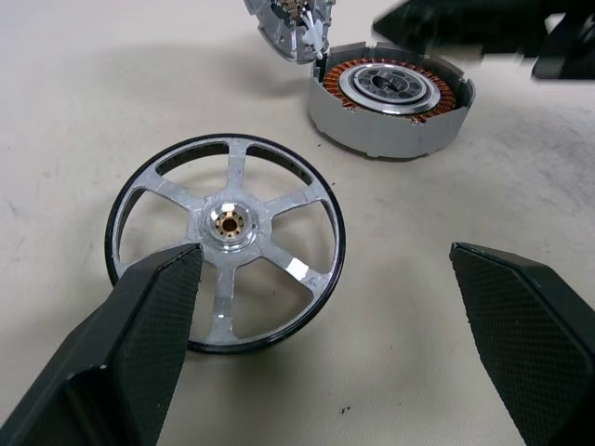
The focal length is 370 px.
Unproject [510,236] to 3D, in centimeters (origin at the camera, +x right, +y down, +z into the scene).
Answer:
(9.8, 0.5, 16.6)

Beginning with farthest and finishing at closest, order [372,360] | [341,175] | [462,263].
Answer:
1. [341,175]
2. [372,360]
3. [462,263]

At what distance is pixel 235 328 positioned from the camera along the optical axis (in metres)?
0.127

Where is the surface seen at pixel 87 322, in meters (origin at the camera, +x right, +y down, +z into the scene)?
(-0.036, 0.017, 0.063)

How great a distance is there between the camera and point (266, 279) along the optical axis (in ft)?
0.464

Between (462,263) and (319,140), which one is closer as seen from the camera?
(462,263)

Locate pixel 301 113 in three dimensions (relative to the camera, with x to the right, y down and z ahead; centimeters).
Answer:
(0.3, -6.7, 22.0)

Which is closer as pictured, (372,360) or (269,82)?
(372,360)

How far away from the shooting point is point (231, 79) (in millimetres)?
232

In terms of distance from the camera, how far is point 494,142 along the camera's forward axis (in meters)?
0.215

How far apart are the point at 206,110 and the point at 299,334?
143 mm

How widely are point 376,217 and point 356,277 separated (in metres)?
0.036

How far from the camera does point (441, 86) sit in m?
0.215

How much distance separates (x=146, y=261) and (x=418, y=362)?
9.4cm

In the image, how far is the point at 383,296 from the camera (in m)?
0.139

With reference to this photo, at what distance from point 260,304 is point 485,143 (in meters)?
0.167

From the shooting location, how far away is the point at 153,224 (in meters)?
0.152

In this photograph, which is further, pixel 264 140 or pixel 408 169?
pixel 408 169

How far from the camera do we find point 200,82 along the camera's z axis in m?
0.227

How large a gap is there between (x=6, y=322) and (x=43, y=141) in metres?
0.099

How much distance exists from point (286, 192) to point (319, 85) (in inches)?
2.54

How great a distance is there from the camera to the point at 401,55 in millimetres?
230

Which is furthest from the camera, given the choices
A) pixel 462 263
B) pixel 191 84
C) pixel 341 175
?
pixel 191 84
